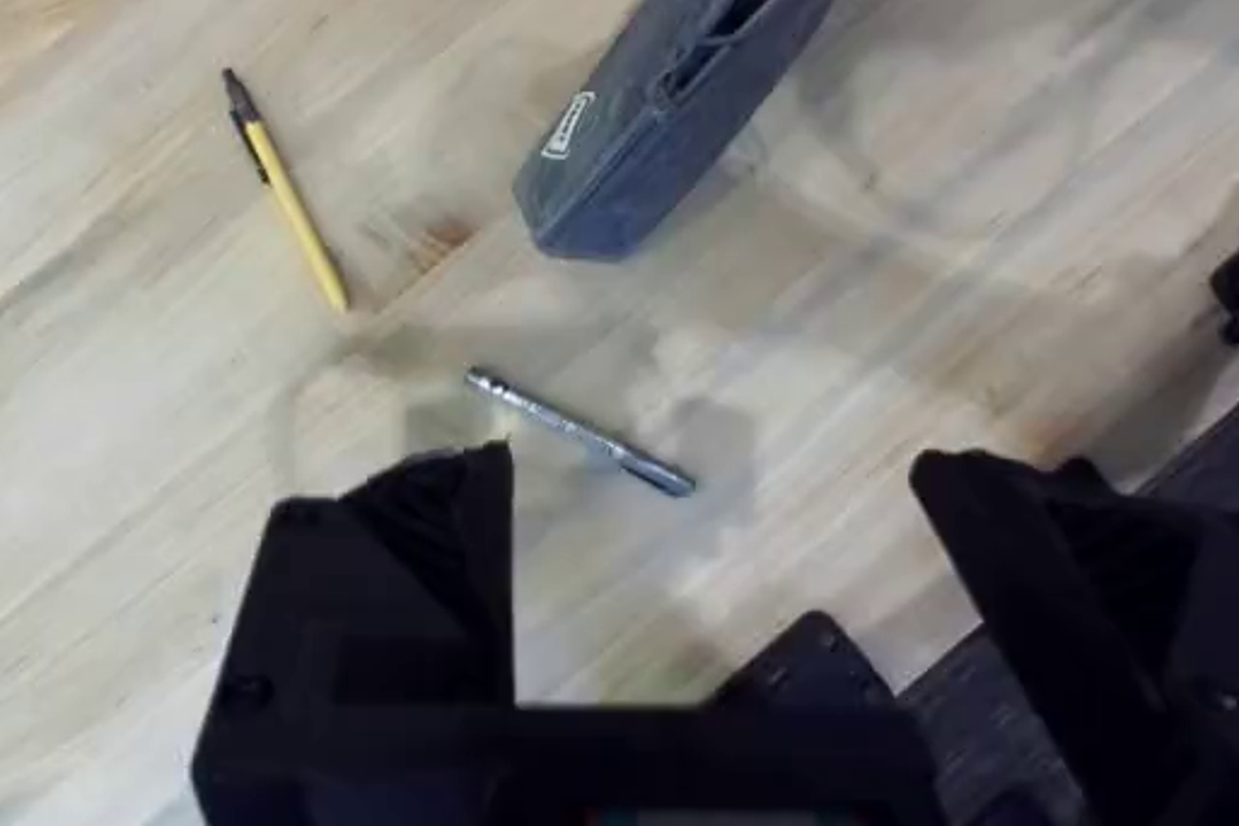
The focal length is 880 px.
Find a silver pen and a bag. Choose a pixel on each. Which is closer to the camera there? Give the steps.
Silver pen: pixel (643, 464), depth ~ 49.1 cm
Bag: pixel (723, 25), depth ~ 40.4 cm
Comparison: 40.4 < 49.1
Answer: bag
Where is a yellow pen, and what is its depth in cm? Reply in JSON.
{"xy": [245, 112], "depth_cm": 48.2}
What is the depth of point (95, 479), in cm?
48.7
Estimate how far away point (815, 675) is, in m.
0.49
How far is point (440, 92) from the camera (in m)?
0.50
